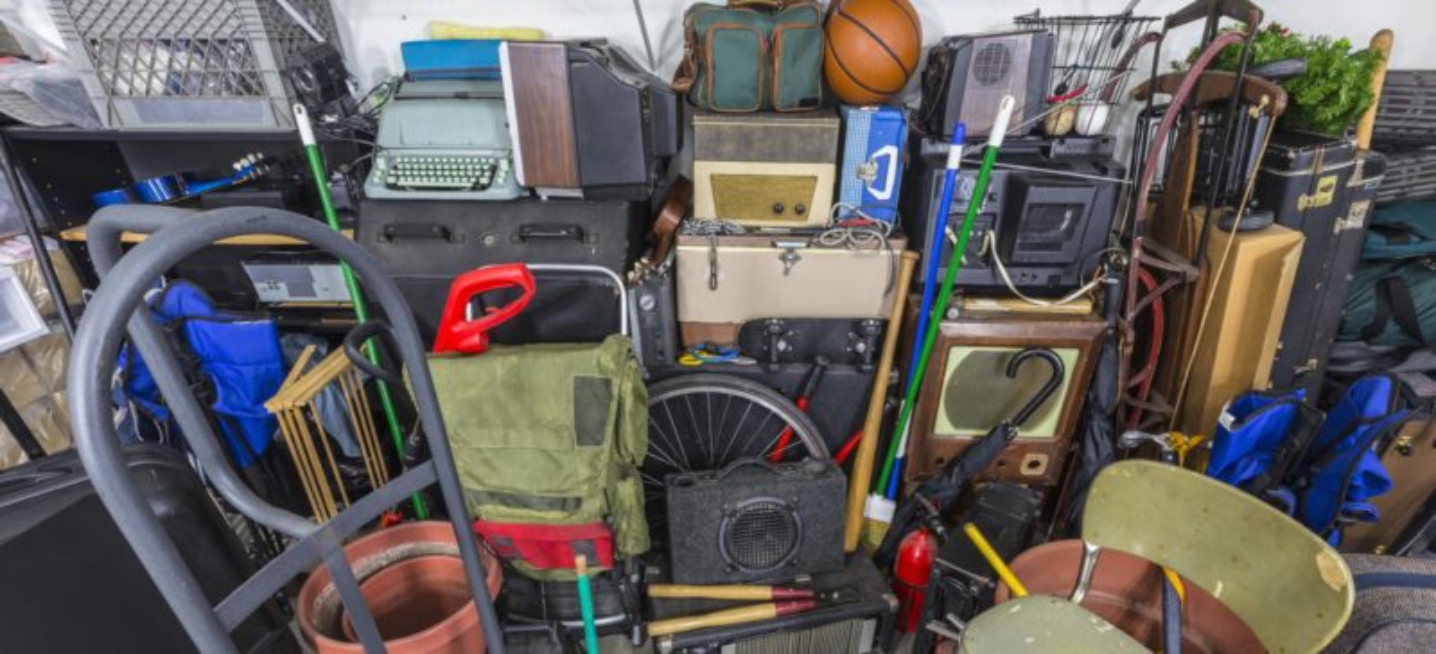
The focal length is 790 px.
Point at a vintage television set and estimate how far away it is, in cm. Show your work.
Location: (1020, 220)
Edges: (903, 223), (1115, 214)
Span in pixels = sqrt((1115 - 903)^2 + (223 - 214)^2) = 212 px
Real span: about 45.2 cm
Distance from the camera = focal length * real span / span in pixels = 790 * 45.2 / 212 = 168.4 cm
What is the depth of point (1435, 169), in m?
1.822
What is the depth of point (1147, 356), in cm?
185.7
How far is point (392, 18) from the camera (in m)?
2.017
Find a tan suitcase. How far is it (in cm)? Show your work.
Location: (778, 281)
Edges: (679, 288), (896, 273)
Span in pixels = sqrt((896 - 679)^2 + (288 - 273)^2) = 218 px
Real span: about 47.5 cm
Distance from the camera = focal length * real span / span in pixels = 790 * 47.5 / 218 = 172.1 cm
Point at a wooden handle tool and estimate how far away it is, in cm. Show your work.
Location: (875, 410)
Edges: (846, 550), (910, 252)
Span in pixels = sqrt((910 - 846)^2 + (550 - 252)^2) = 305 px
Real span: about 69.3 cm
Distance from the camera = focal length * real span / span in pixels = 790 * 69.3 / 305 = 179.5 cm
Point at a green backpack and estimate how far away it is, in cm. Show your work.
Location: (550, 450)
Edges: (512, 347), (595, 566)
Span in pixels = sqrt((595 - 512)^2 + (566 - 347)^2) = 234 px
Real span: about 44.9 cm
Distance from the camera = focal length * real span / span in pixels = 790 * 44.9 / 234 = 151.6 cm
